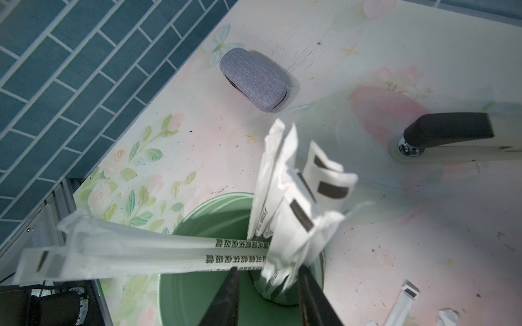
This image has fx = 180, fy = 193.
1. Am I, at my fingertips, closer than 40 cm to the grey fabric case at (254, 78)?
Yes.
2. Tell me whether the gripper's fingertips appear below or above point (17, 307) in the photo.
Above.
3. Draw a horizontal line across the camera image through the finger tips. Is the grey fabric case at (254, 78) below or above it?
Above.
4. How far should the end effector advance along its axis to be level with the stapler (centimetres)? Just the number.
11.6
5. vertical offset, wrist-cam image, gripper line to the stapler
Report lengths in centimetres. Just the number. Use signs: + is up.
+3.4
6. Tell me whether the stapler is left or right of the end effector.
right
